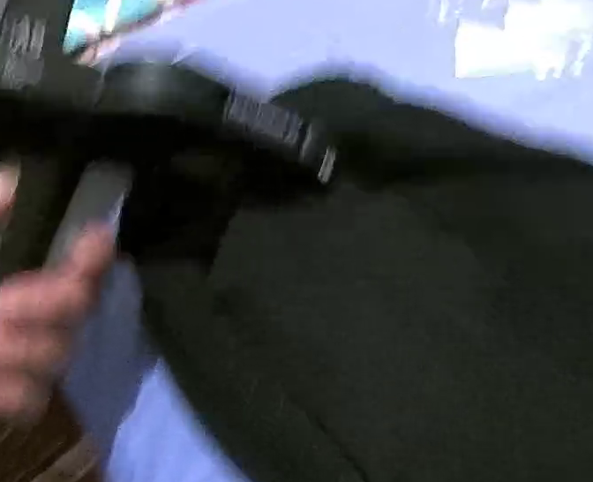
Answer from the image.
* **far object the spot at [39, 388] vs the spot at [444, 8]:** spot at [444, 8]
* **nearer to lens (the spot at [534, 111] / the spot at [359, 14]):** spot at [534, 111]
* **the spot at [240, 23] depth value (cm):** 60.9
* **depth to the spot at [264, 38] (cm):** 55.7
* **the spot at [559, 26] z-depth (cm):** 43.7
